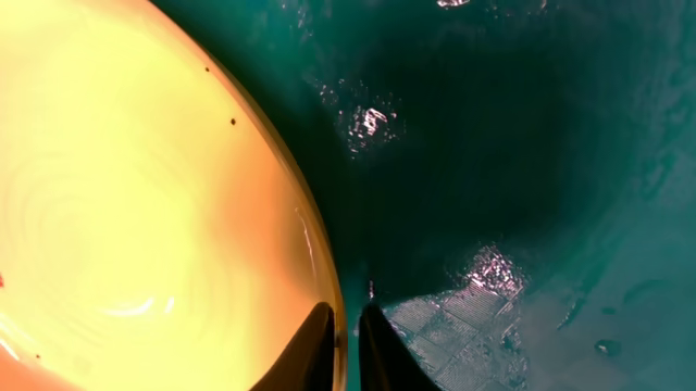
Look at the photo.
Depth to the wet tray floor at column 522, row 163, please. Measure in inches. 3.2 in
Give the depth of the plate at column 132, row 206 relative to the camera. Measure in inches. 4.5 in
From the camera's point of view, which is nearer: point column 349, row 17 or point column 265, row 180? Point column 349, row 17
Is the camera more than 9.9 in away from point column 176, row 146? No
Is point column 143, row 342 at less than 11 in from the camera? Yes
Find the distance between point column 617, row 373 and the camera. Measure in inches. 3.7 in
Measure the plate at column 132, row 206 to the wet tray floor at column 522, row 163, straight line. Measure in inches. 4.6 in
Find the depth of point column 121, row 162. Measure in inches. 4.3 in
